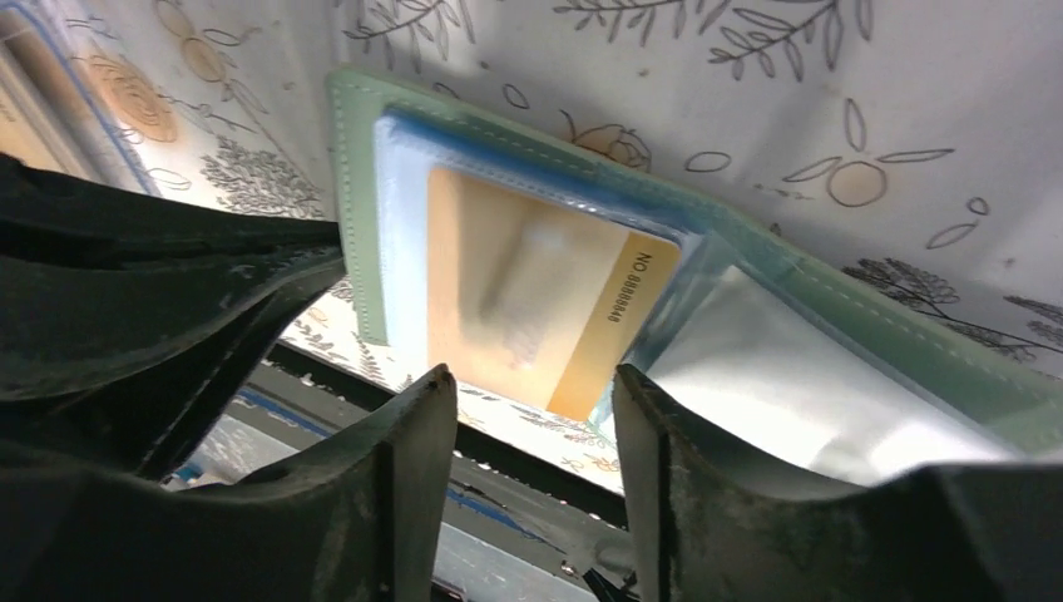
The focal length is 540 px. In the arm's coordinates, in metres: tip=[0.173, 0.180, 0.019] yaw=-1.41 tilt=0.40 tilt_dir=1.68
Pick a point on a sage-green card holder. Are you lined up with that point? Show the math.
Sage-green card holder: pixel (1005, 398)
Where the gripper would land: (540, 360)
Gap right in the image ≈ 0.100 m
Gap up in the image ≈ 0.028 m, ignoring height (the point only appears below the landing spot because of the viewpoint)
Image right, in the arm's axes = (cos(yaw), sin(yaw)) = (cos(-1.41), sin(-1.41)) = (0.160, -0.987)
Image up, in the arm's axes = (-sin(yaw), cos(yaw)) = (0.987, 0.160)
Move = gap right · image right + gap up · image up = 0.100 · (0.160, -0.987) + 0.028 · (0.987, 0.160) = (0.044, -0.094) m
Target = tip + move = (0.173, 0.180) + (0.044, -0.094) = (0.217, 0.086) m
Length of the move = √(0.044² + (-0.094)²) = 0.104 m
Lined up (within 0.02 m)? 0.104 ≥ 0.02, so no
